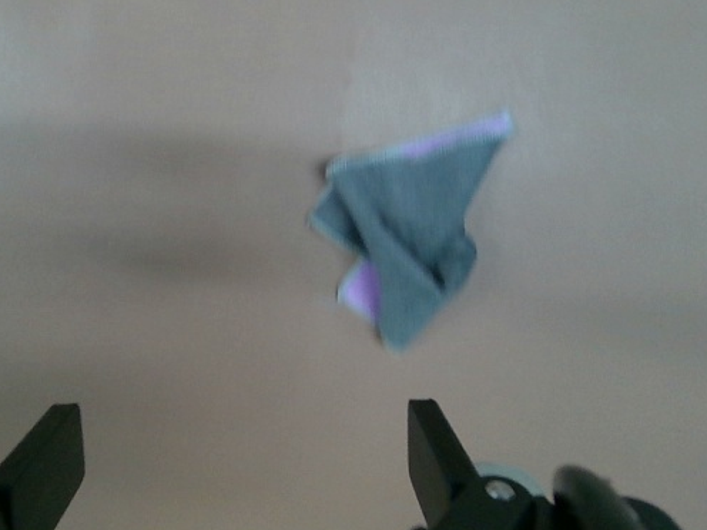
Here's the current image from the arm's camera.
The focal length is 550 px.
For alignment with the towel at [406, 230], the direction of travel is right.
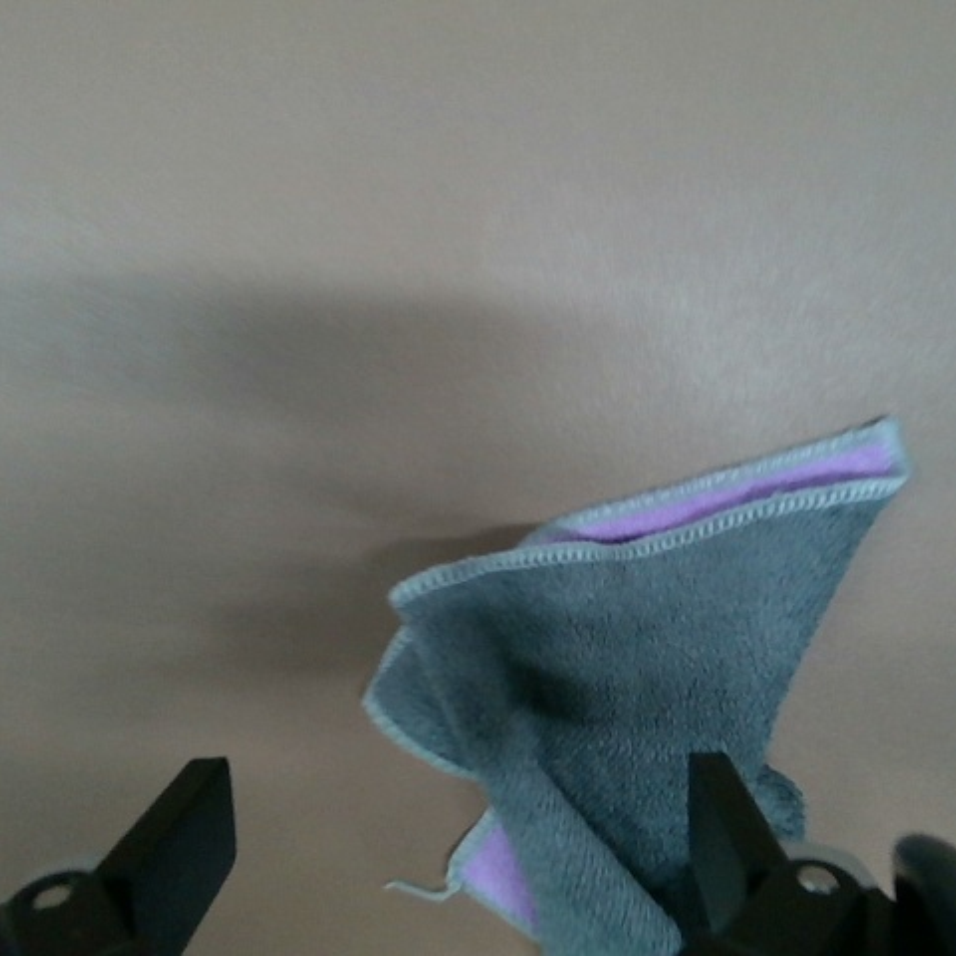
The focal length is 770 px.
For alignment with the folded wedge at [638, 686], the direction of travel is right.
